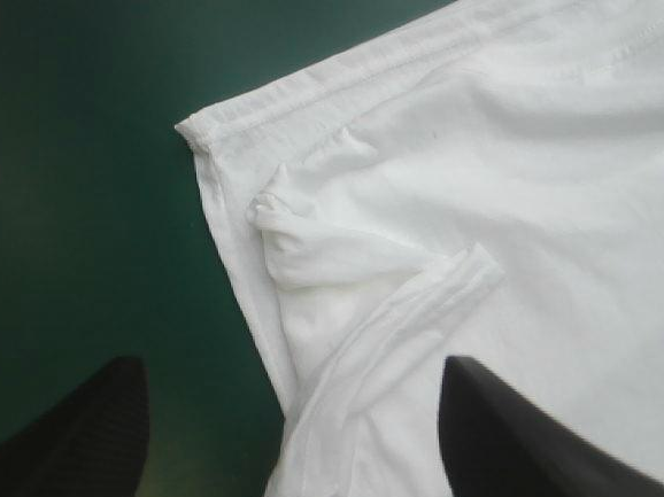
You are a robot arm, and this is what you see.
What forward distance along the gripper's axis separates the fingertips from the crumpled sleeve located at (388, 321)?

About 16.0 centimeters, forward only.

What is the lateral distance, with direction, from the gripper tips to the crumpled sleeve located at (388, 321)?

Probably 5.0 centimeters right.

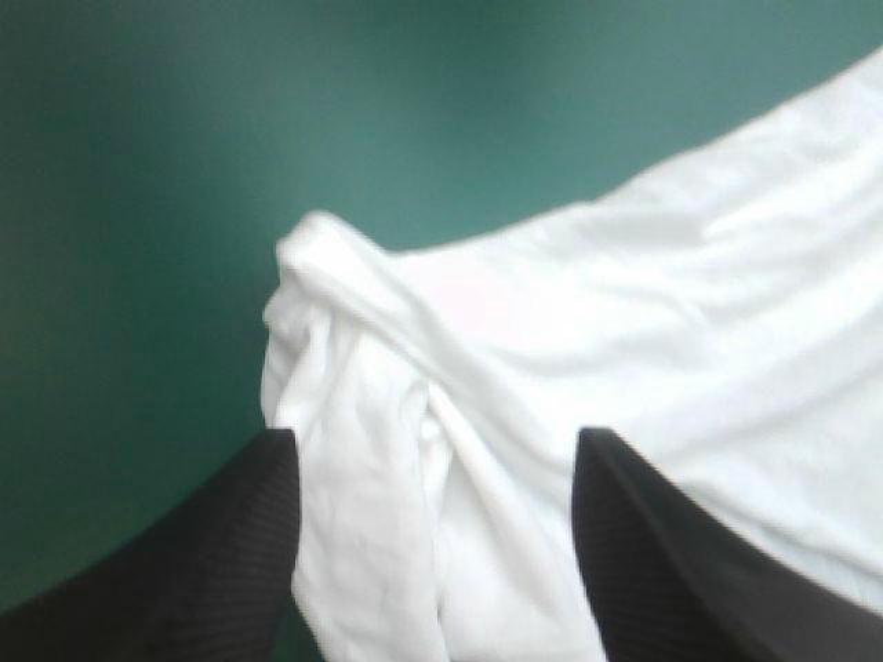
What forward distance along the gripper's axis separates the fingertips from the white T-shirt located at (415, 359)?

About 14.5 centimeters, forward only.

What is the lateral distance, with direction, from the gripper tips to the white T-shirt located at (415, 359)?

Probably 0.8 centimeters left.

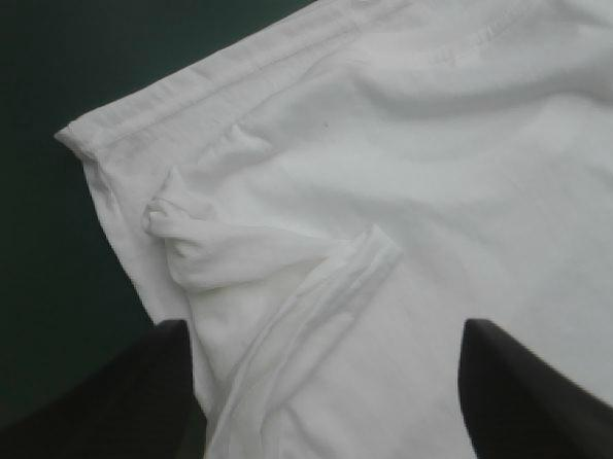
What forward distance along the gripper's axis separates the fingertips from the bunched sleeve located at (258, 257)?

About 14.4 centimeters, forward only.

What is the lateral distance, with direction, from the gripper tips to the shirt located at (464, 184)?

Probably 8.1 centimeters right.

